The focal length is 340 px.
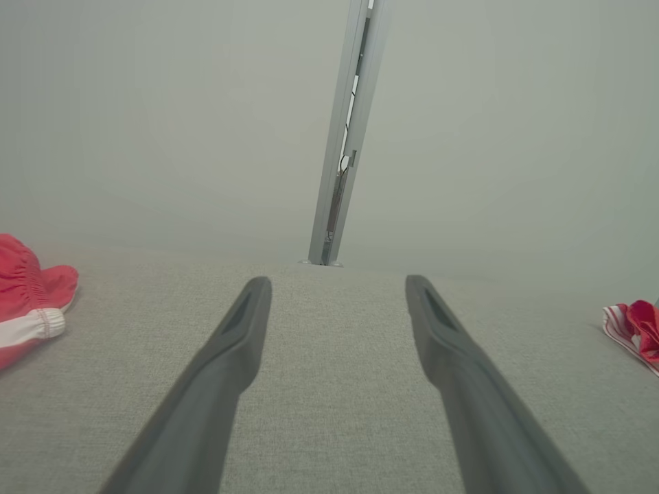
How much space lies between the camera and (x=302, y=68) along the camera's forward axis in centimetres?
62.1

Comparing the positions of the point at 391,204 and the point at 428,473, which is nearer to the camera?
the point at 428,473

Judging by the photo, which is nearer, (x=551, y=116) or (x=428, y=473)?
(x=428, y=473)

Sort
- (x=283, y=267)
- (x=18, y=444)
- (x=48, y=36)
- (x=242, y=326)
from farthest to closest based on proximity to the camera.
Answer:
(x=48, y=36), (x=283, y=267), (x=18, y=444), (x=242, y=326)

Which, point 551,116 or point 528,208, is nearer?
point 551,116

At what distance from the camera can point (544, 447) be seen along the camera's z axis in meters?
0.053

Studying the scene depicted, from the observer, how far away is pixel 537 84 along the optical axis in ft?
2.201

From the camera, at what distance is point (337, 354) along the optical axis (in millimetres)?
294

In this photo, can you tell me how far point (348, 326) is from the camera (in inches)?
13.20

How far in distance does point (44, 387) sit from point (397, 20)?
0.706 m

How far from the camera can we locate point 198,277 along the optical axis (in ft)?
1.259

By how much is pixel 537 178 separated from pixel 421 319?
2.697 feet

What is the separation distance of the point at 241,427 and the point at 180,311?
144mm

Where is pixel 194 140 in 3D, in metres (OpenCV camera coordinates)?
(-0.253, -0.199, 0.651)

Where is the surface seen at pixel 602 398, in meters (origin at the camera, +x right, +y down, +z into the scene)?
(0.259, 0.145, 0.295)

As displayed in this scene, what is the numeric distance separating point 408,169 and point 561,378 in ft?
1.658

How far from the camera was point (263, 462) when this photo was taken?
19.8cm

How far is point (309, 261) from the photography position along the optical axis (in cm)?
77.7

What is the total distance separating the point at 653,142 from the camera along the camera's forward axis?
740 mm

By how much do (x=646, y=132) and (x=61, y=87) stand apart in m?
1.205

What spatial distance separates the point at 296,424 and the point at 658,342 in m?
0.439

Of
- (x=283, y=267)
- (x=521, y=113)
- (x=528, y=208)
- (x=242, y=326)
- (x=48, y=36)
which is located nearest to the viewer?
(x=242, y=326)

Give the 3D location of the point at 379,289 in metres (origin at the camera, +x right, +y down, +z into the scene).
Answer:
(0.065, 0.055, 0.430)
